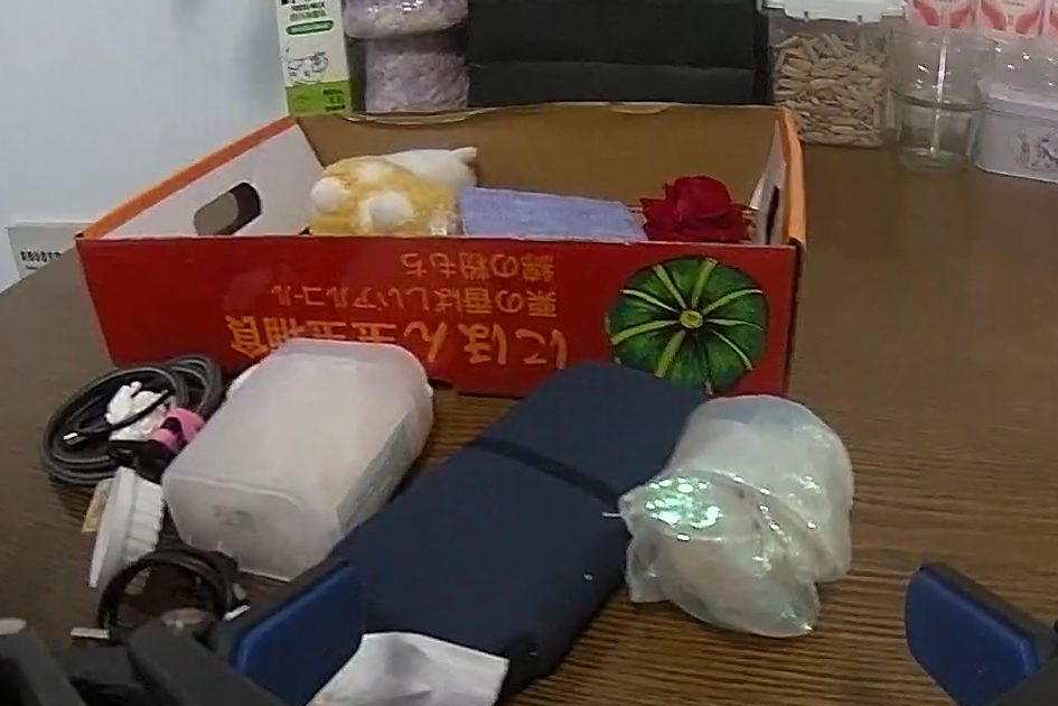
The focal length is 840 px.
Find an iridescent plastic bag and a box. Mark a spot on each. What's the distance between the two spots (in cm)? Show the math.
Iridescent plastic bag: pixel (738, 530), depth: about 19.8 cm
Box: pixel (209, 262), depth: about 31.6 cm
Offset across the image: about 22.1 cm
Depth offset = 31.6 - 19.8 = 11.8 cm
Total distance = sqrt(offset across the image^2 + depth offset^2) = sqrt(22.1^2 + 11.8^2) = 25.1 cm
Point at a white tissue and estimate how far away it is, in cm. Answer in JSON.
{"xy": [409, 677], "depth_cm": 18.3}
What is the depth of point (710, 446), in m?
0.21
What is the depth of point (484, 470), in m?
0.25
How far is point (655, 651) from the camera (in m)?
0.22
